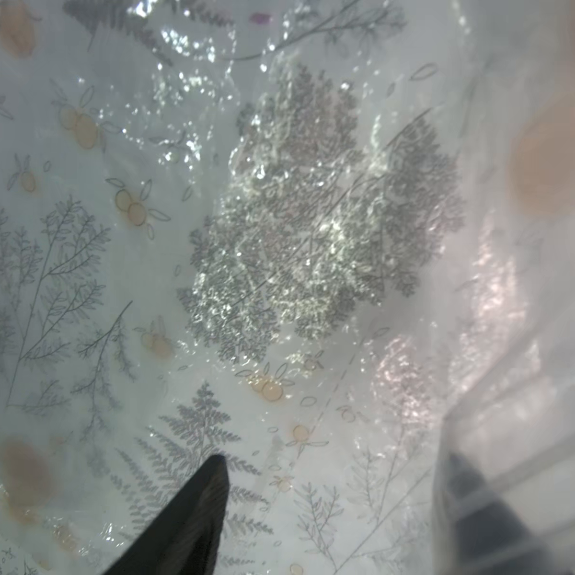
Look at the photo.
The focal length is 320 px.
**In the camera on the hand, the crinkled vacuum bag at x=303, y=236 is how much up or down from the gripper center line in millimetres? Answer in a sentence.**
Moving 47 millimetres up aligns it.

**What forward advance puts the fingertips level with the crinkled vacuum bag at x=303, y=236 in millimetres? Tell me briefly.**
Around 59 millimetres forward.

**Sideways, where's the crinkled vacuum bag at x=303, y=236 compared to the fingertips in millimetres? Answer in a sentence.**
I'd say 10 millimetres to the left.

